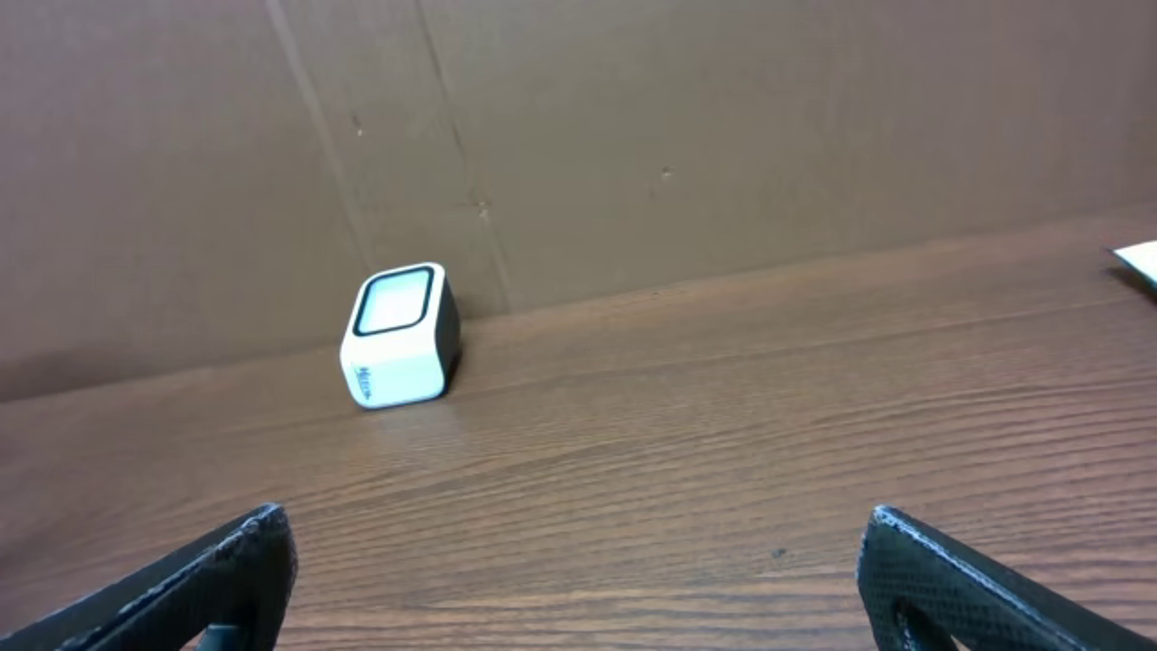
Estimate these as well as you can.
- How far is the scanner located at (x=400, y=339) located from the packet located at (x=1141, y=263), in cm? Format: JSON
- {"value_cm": 57.8}
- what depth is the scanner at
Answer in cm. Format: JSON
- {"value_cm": 51.4}
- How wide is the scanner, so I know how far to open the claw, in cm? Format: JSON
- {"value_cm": 11.0}
